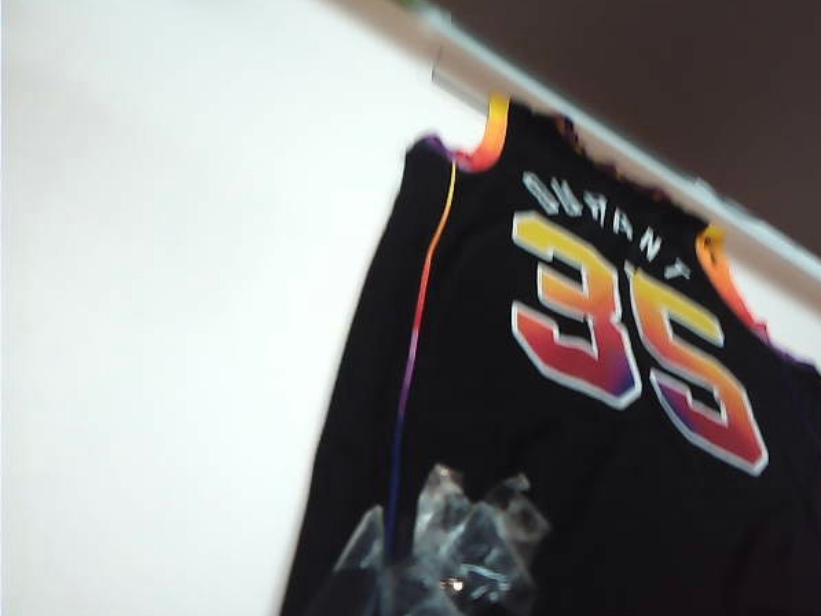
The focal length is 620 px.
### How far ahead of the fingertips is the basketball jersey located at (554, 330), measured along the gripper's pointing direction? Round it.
approx. 11 in

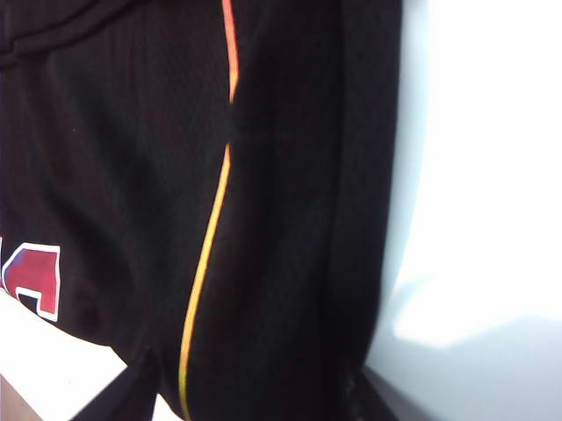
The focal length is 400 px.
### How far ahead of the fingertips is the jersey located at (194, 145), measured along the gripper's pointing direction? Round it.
approx. 2 in

